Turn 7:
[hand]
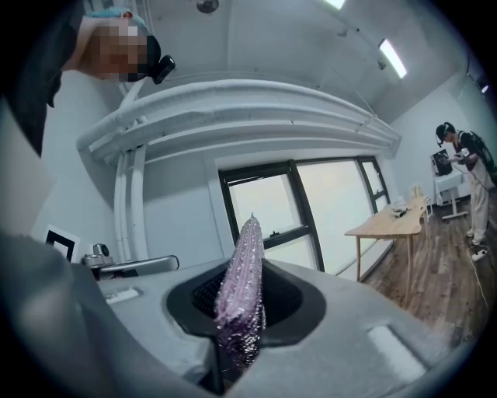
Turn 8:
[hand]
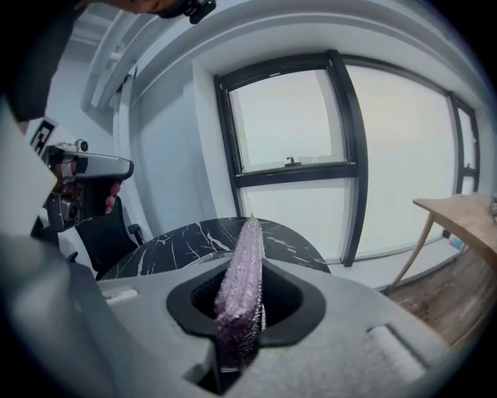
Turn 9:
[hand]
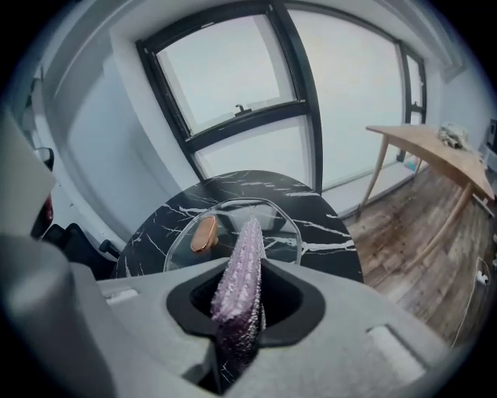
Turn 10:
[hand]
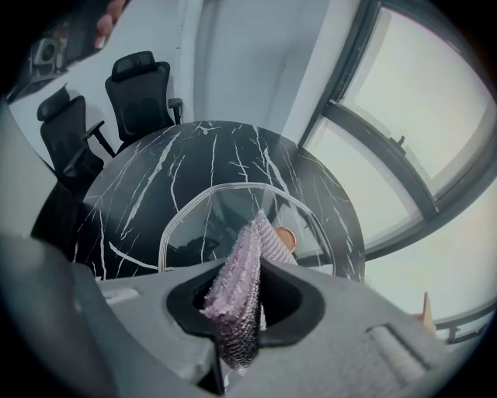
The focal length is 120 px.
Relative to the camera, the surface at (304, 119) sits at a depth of 0.506 meters.
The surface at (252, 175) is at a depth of 0.287 meters.
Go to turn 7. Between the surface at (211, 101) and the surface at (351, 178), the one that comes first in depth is the surface at (211, 101).
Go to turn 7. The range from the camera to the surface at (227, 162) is 1.131 meters.
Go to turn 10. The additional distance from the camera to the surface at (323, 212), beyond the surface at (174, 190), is 0.043 meters.
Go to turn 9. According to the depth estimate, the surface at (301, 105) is 0.622 meters from the camera.
